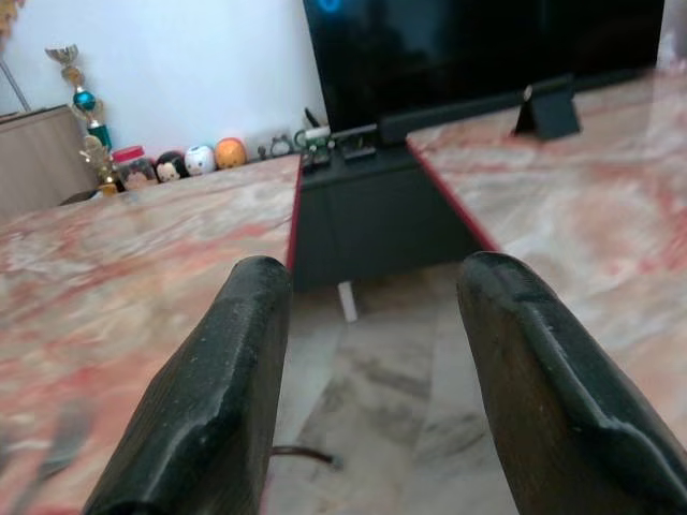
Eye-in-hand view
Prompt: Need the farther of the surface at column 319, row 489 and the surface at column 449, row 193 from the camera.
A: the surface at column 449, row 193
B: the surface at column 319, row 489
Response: B

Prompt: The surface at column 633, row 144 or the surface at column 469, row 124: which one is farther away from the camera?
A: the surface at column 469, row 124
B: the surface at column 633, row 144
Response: A

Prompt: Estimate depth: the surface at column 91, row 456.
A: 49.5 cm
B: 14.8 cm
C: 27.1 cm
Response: C

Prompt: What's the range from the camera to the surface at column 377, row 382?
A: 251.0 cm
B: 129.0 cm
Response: B

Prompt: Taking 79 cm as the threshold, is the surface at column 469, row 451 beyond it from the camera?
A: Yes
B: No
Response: A

